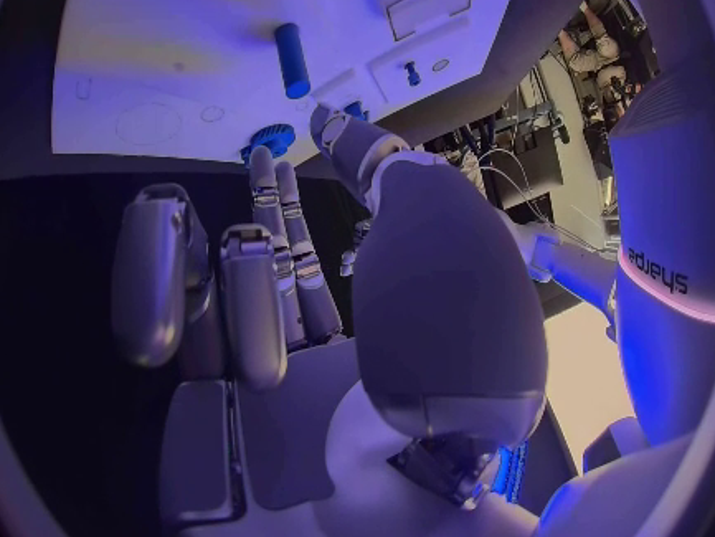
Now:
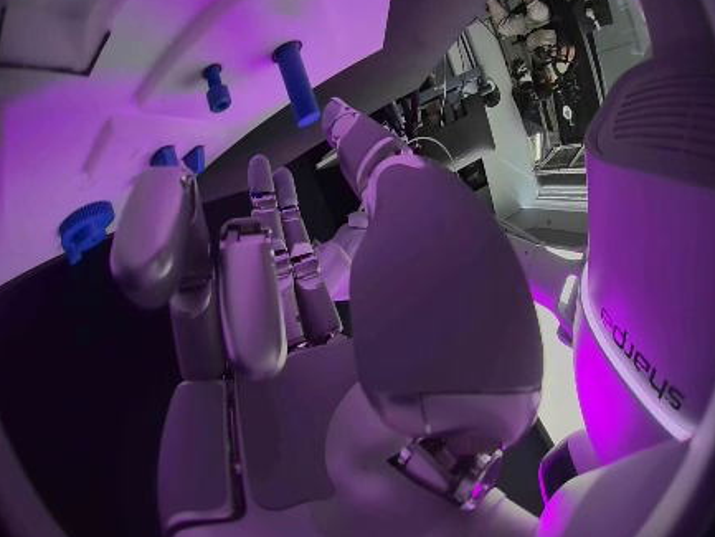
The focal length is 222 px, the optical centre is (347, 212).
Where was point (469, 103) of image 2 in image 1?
[540, 136]
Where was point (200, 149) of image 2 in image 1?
[368, 113]
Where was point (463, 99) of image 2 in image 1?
[533, 132]
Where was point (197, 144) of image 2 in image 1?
[367, 109]
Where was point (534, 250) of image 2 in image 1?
[588, 255]
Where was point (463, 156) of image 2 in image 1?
[531, 188]
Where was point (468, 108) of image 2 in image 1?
[538, 141]
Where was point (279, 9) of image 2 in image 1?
[449, 43]
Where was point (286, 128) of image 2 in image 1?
[403, 123]
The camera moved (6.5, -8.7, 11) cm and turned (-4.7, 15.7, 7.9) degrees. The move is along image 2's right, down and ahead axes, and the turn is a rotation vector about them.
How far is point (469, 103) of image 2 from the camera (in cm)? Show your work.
In image 1: (540, 136)
Lens distortion: too large to triangulate
Estimated depth ≈ 129.7 cm
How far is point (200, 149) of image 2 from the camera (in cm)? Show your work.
In image 1: (368, 113)
Lens distortion: too large to triangulate
Estimated depth ≈ 17.3 cm
